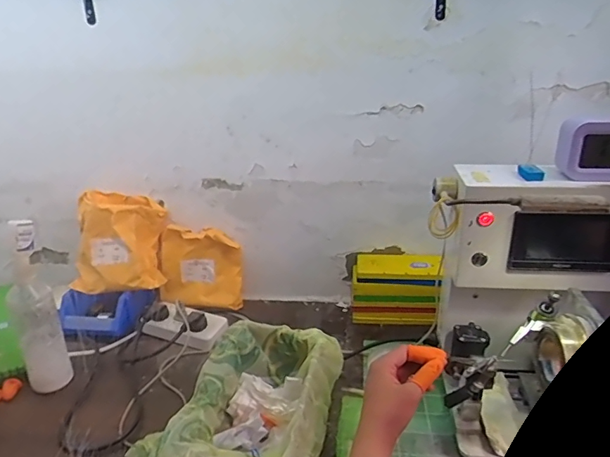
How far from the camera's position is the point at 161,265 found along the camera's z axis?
948mm

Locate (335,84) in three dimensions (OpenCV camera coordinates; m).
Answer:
(0.055, -0.255, 0.814)

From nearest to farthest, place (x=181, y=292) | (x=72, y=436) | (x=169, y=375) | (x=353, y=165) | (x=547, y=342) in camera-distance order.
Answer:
(x=547, y=342)
(x=72, y=436)
(x=169, y=375)
(x=353, y=165)
(x=181, y=292)

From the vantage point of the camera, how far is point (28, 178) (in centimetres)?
95.3

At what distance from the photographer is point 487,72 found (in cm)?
75.6

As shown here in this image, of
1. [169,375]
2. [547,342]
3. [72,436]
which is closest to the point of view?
[547,342]

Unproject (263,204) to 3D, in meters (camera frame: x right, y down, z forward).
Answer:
(-0.082, -0.047, 0.914)

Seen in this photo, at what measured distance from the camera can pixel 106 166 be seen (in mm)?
914

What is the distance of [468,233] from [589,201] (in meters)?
0.159

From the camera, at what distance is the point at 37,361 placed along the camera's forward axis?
74.0 cm

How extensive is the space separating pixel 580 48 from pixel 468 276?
41.6 centimetres

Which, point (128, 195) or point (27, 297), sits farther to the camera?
point (128, 195)

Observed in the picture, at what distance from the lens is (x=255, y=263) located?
3.159 ft

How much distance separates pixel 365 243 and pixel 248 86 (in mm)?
374

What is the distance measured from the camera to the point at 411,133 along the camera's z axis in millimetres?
827

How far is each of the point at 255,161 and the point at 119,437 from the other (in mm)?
509

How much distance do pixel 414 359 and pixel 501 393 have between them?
0.602 feet

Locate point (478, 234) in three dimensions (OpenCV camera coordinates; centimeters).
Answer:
(23.3, 0.8, 61.1)

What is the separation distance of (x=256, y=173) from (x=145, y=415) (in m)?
0.457

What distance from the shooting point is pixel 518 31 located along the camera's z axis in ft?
2.321

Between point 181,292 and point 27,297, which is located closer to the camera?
point 27,297

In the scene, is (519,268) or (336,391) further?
(336,391)

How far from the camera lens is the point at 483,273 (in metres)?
0.637
